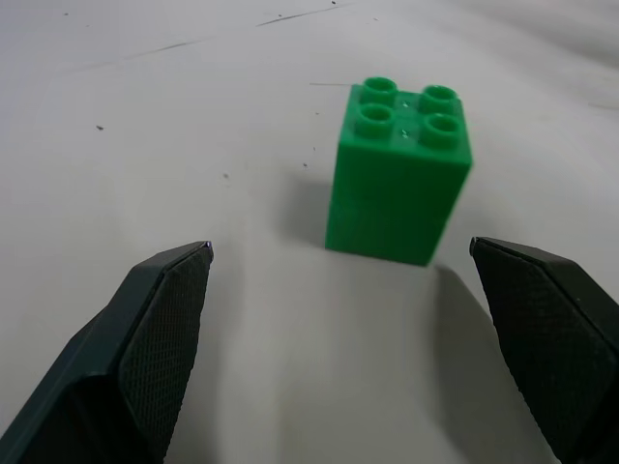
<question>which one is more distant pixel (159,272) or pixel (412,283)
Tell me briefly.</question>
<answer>Pixel (412,283), it's more distant.</answer>
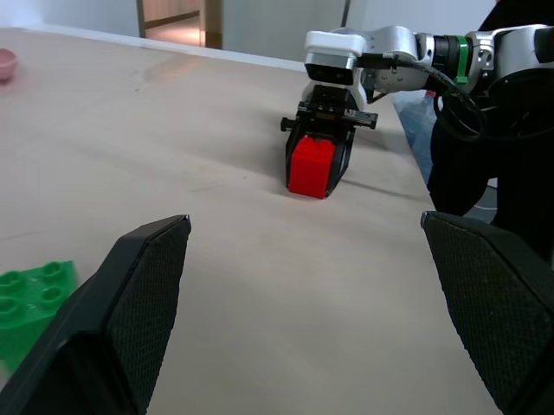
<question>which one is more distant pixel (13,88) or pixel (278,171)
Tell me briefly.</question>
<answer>Pixel (13,88), it's more distant.</answer>
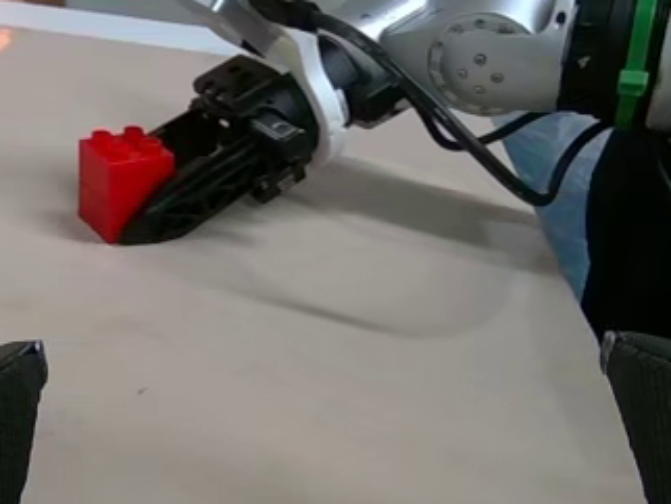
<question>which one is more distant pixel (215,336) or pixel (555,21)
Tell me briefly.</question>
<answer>Pixel (555,21), it's more distant.</answer>
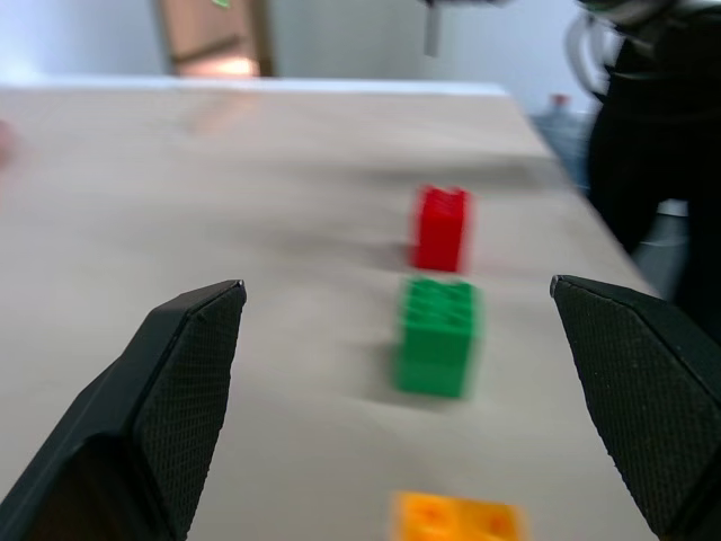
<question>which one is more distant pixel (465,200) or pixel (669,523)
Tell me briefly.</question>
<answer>Pixel (465,200), it's more distant.</answer>
